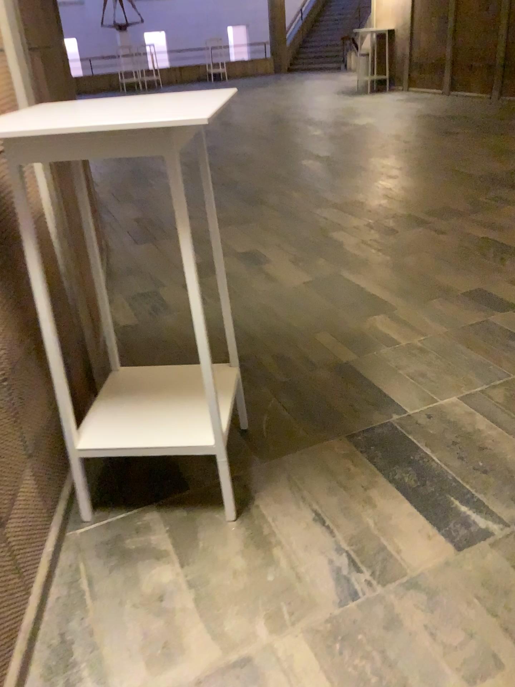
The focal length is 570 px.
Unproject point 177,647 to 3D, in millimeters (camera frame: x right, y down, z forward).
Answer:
(-195, 763, 1397)

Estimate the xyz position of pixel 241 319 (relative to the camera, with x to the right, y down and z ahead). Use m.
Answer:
(-0.08, -0.09, 2.95)

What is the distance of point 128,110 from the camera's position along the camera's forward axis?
1316 millimetres

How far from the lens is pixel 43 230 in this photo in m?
2.05

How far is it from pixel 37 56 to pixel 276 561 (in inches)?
86.2

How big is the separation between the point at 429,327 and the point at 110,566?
183cm

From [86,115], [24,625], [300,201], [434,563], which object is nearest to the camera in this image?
[86,115]

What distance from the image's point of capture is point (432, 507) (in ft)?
5.70

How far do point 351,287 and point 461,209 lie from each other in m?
1.60

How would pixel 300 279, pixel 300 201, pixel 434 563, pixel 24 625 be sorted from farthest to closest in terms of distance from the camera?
pixel 300 201 > pixel 300 279 > pixel 434 563 > pixel 24 625

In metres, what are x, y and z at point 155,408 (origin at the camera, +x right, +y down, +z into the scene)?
(-0.32, 0.23, 1.80)

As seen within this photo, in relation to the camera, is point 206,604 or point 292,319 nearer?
point 206,604

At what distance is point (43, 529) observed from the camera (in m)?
1.67

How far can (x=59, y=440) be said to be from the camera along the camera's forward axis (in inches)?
73.1

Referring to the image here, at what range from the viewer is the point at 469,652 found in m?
1.34

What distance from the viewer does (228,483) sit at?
1.74m

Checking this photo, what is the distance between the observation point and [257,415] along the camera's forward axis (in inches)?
86.9

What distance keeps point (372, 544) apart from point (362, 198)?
11.6ft

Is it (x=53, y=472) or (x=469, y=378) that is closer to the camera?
(x=53, y=472)

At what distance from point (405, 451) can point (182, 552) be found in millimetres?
834

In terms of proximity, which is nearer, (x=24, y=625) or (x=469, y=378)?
(x=24, y=625)

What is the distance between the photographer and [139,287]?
340cm

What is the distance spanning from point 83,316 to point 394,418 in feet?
4.01
